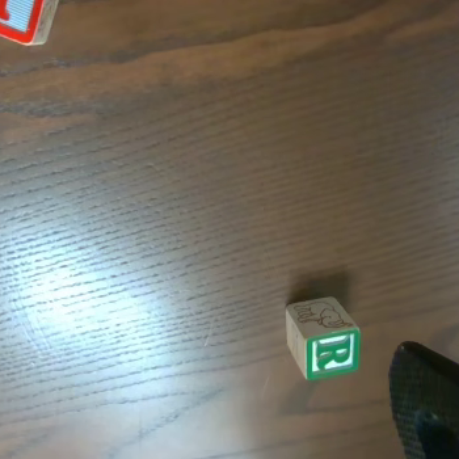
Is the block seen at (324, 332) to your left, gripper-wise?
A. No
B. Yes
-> A.
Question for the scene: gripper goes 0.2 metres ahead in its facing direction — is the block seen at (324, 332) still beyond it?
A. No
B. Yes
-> A.
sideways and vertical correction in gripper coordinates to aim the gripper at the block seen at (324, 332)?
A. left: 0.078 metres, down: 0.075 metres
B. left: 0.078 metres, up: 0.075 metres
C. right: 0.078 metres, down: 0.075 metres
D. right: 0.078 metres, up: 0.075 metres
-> C.
